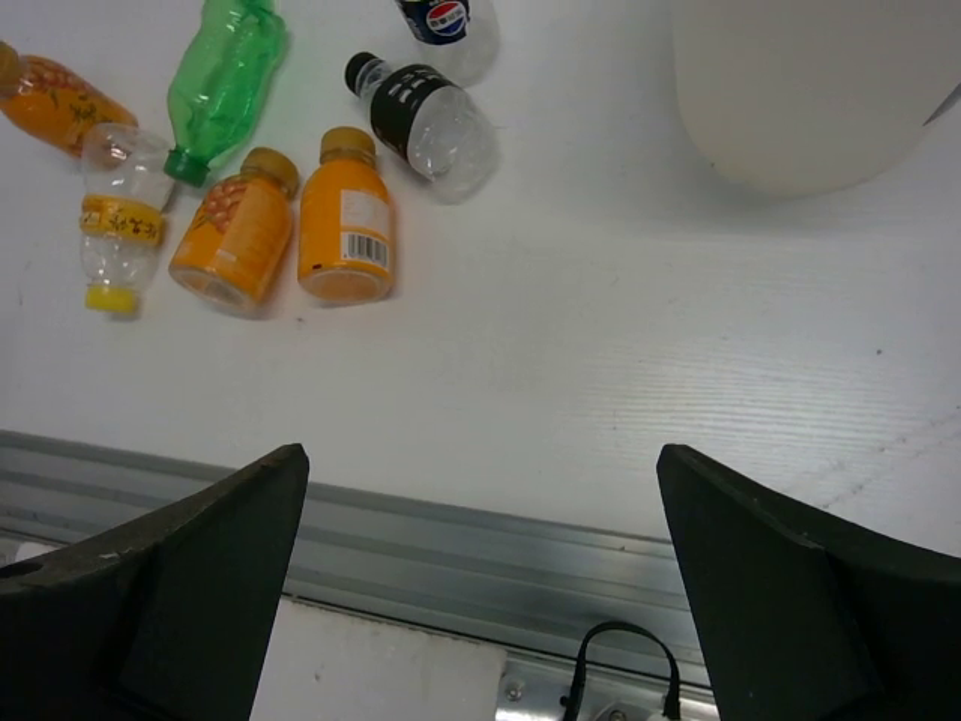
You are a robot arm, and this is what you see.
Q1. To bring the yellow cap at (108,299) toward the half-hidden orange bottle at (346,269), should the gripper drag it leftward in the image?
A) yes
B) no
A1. B)

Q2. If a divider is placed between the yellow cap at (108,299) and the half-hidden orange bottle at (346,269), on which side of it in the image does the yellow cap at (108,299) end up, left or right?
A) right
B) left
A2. B)

